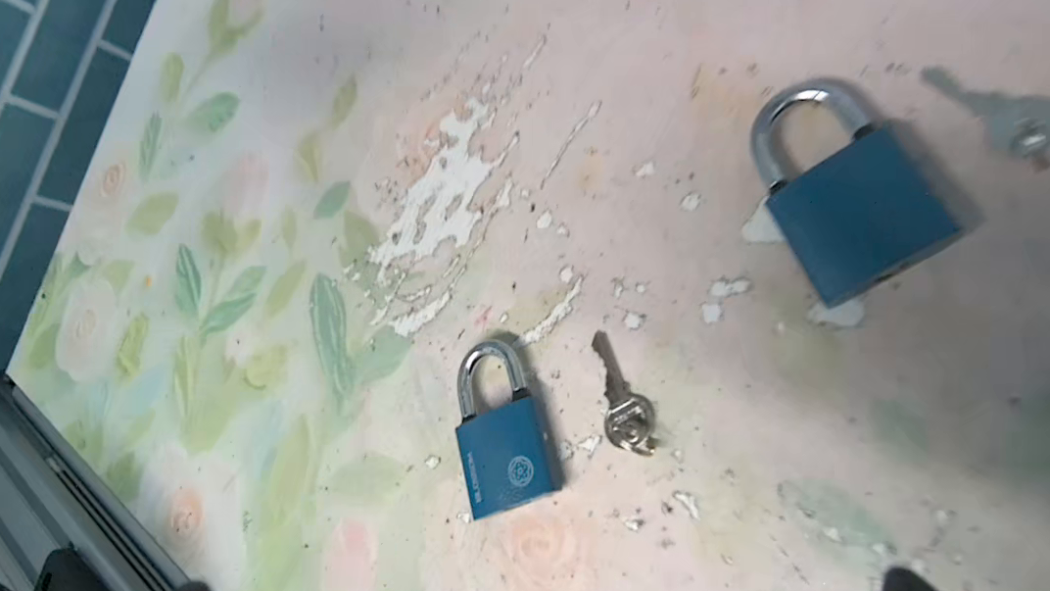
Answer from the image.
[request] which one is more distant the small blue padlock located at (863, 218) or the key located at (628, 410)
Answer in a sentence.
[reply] The key is the more distant one.
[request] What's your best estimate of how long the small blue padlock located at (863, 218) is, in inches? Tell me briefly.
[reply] 2.9 in, roughly.
